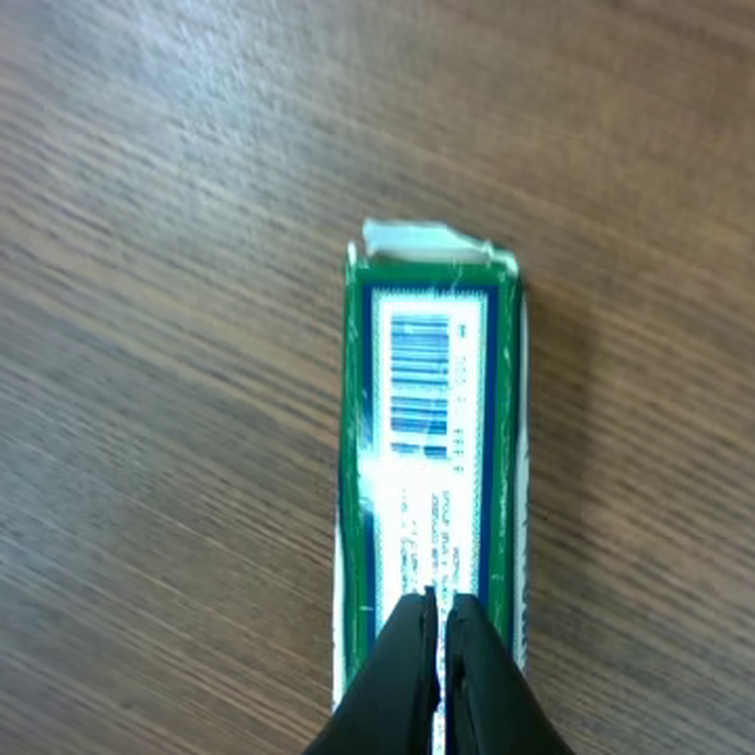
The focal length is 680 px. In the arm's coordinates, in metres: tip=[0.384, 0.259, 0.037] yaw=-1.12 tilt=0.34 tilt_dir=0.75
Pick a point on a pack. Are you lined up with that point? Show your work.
Pack: pixel (428, 504)
Where the gripper would land: (449, 582)
Gap right in the picture ≈ -0.004 m
Gap up in the picture ≈ 0.013 m
Picture right, in the arm's axes = (cos(yaw), sin(yaw)) = (cos(-1.12), sin(-1.12)) = (0.436, -0.900)
Picture up, in the arm's axes = (-sin(yaw), cos(yaw)) = (0.900, 0.436)
Move = gap right × picture right + gap up × picture up = -0.004 × (0.436, -0.900) + 0.013 × (0.900, 0.436) = (0.010, 0.009) m
Target = tip + move = (0.384, 0.259) + (0.010, 0.009) = (0.394, 0.268) m
Length of the move = √(0.010² + 0.009²) = 0.013 m
Lined up (within 0.02 m)? 0.013 < 0.02, so yes
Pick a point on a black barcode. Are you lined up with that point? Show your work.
Black barcode: pixel (420, 378)
Where the gripper would land: (449, 582)
Gap right in the picture ≈ -0.005 m
Gap up in the picture ≈ 0.033 m
Picture right, in the arm's axes = (cos(yaw), sin(yaw)) = (cos(-1.12), sin(-1.12)) = (0.436, -0.900)
Picture up, in the arm's axes = (-sin(yaw), cos(yaw)) = (0.900, 0.436)
Move = gap right × picture right + gap up × picture up = -0.005 × (0.436, -0.900) + 0.033 × (0.900, 0.436) = (0.028, 0.019) m
Target = tip + move = (0.384, 0.259) + (0.028, 0.019) = (0.412, 0.278) m
Length of the move = √(0.028² + 0.019²) = 0.034 m
Lined up (within 0.02 m)? 0.034 ≥ 0.02, so no
